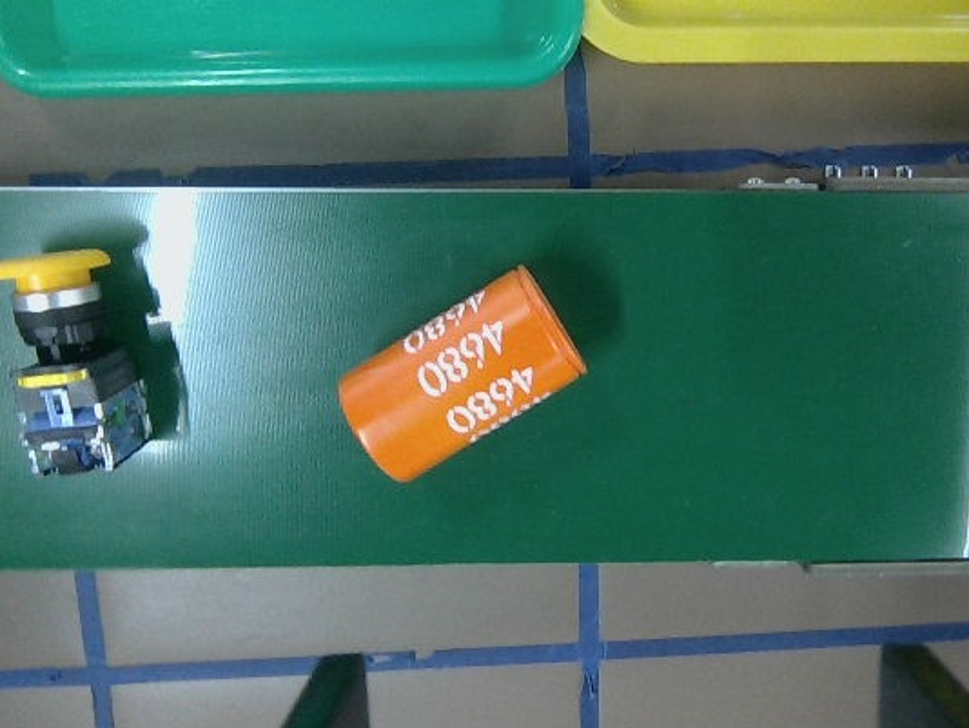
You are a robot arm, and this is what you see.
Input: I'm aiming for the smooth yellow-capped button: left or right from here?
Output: Left.
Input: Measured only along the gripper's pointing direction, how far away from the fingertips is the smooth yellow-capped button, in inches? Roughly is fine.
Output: Roughly 6 inches.
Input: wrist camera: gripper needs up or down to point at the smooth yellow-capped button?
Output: Up.
